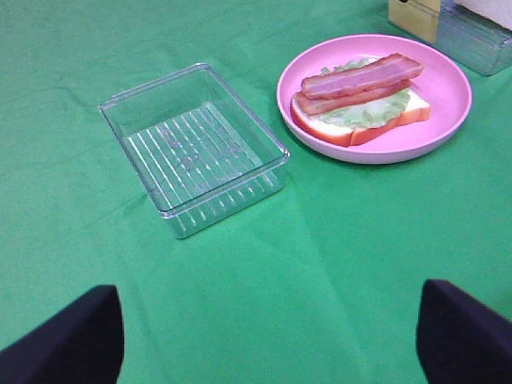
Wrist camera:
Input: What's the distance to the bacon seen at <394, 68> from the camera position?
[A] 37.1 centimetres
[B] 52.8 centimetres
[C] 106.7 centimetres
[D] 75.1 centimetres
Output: B
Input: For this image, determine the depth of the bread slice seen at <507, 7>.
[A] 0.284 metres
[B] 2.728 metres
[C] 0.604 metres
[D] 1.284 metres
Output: C
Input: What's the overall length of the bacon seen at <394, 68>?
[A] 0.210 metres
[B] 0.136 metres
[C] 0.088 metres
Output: B
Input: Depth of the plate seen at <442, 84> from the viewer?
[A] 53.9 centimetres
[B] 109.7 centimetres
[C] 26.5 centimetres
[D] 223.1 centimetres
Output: A
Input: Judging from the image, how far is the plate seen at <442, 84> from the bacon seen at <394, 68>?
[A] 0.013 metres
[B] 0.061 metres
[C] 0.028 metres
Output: B
